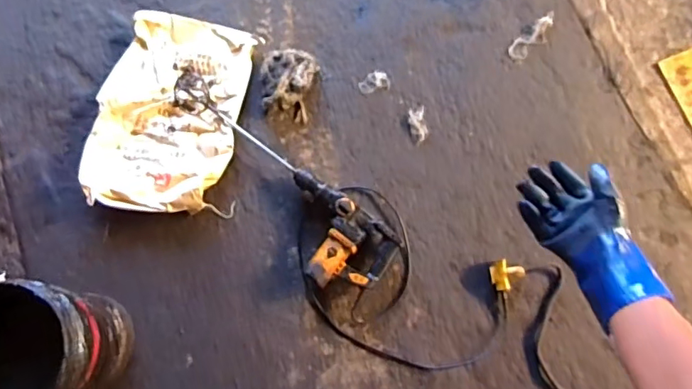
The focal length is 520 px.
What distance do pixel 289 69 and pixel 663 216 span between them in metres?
1.24

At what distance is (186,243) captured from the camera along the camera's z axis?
1.55 m

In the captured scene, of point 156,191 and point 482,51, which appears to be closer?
point 156,191

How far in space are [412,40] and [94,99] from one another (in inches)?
41.52

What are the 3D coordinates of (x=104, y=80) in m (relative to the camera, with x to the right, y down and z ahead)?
(-0.773, -0.365, 1.659)

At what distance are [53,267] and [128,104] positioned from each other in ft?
1.80

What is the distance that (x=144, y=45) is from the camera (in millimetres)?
1653

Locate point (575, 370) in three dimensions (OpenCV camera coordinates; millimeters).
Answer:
(660, 507, 1487)

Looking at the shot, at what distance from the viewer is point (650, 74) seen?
5.619 feet

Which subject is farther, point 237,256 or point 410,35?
point 410,35

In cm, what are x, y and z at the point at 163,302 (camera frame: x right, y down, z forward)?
(-54.0, 31.9, 153.5)

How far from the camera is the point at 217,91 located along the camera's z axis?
162.9 cm

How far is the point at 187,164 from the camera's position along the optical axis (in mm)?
1567

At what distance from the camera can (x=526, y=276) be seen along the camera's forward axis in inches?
60.07

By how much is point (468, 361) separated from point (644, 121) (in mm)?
956

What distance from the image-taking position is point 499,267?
4.948 feet

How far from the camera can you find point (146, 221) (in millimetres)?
1569

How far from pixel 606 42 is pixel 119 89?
1.60 metres

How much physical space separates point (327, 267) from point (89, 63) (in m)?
1.04

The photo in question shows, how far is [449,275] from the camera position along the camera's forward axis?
61.09 inches
